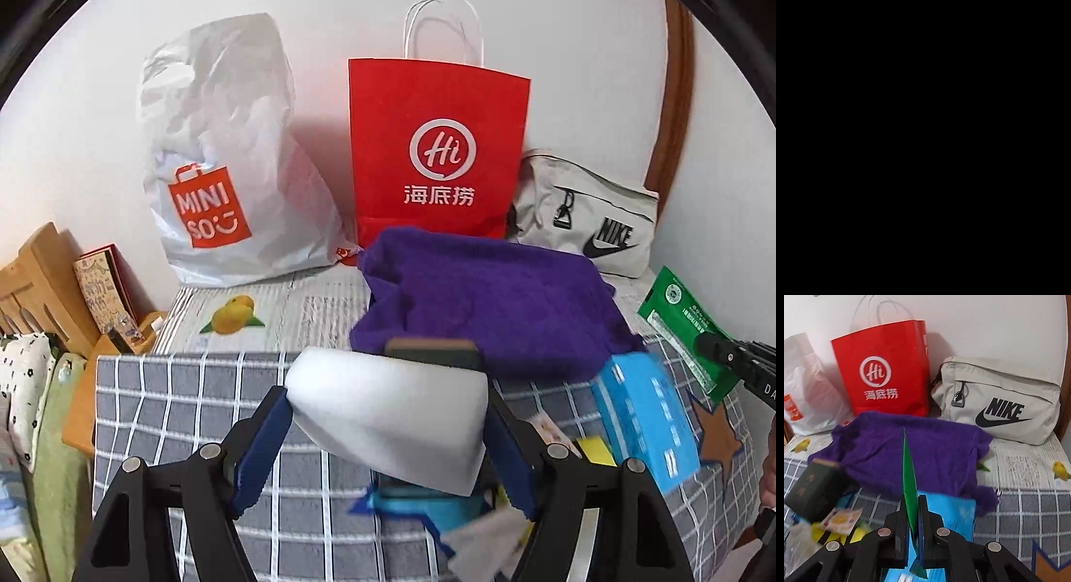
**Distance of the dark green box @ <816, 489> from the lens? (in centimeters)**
In camera coordinates, the dark green box @ <816, 489> has a depth of 22.3 cm.

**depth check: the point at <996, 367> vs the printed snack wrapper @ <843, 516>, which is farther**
Between the point at <996, 367> and the printed snack wrapper @ <843, 516>, the greater distance from the camera belongs to the point at <996, 367>.

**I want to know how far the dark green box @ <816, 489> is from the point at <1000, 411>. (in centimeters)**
The vector from the dark green box @ <816, 489> to the point at <1000, 411> has a length of 40.7 cm.

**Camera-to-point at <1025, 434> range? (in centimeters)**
The point at <1025, 434> has a depth from the camera of 35.8 cm.

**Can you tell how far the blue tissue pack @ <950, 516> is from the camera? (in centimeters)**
Along the camera's viewing axis, the blue tissue pack @ <950, 516> is 18.9 cm out.

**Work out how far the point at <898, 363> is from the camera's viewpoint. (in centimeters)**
Along the camera's viewing axis, the point at <898, 363> is 35.8 cm out.

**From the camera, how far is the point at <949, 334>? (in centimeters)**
Relative to the camera, the point at <949, 334> sits at a depth of 41.2 cm.

